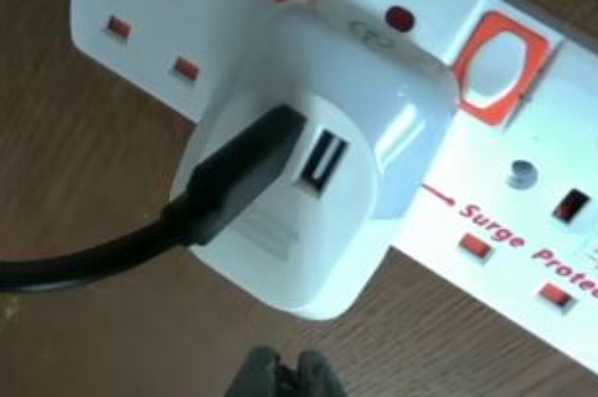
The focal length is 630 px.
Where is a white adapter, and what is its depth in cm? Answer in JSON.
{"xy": [301, 249], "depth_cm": 13.3}
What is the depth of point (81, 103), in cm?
21.9
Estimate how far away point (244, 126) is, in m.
0.124
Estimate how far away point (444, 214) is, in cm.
15.2
